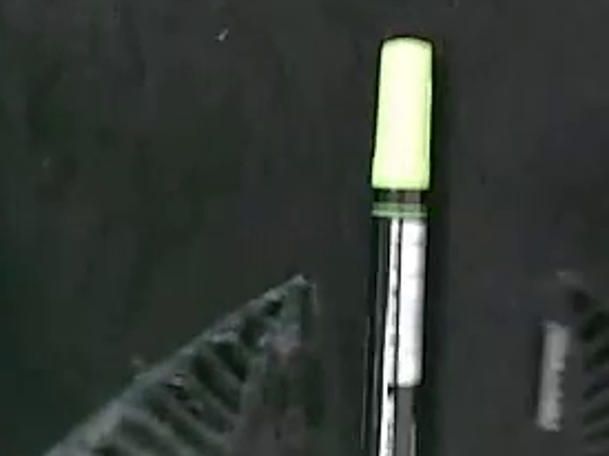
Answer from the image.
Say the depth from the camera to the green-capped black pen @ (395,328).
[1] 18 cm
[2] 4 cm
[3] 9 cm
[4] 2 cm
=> 1
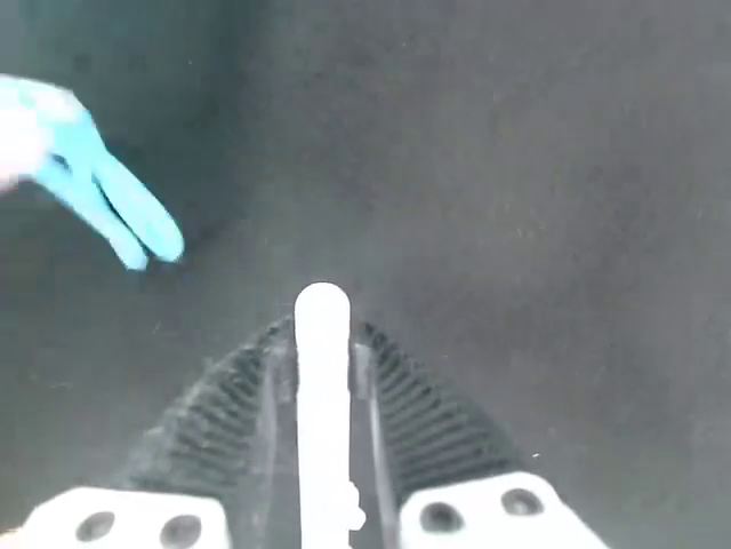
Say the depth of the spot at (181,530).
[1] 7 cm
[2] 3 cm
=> 1
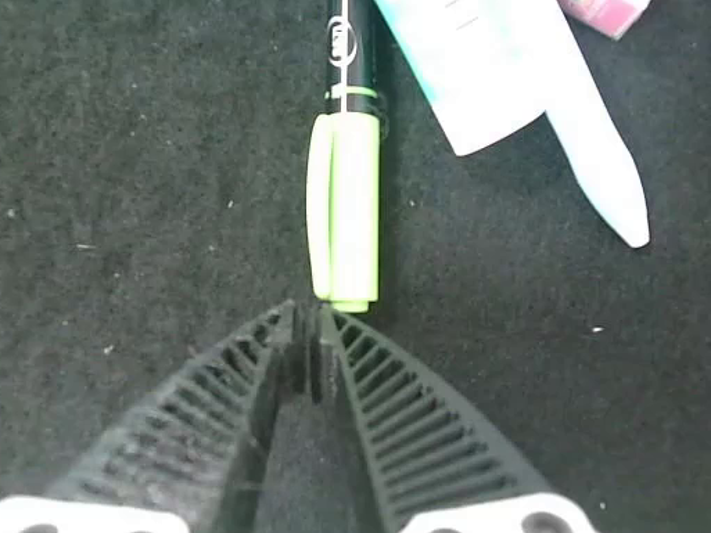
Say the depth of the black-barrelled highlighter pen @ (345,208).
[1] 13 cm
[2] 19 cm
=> 1
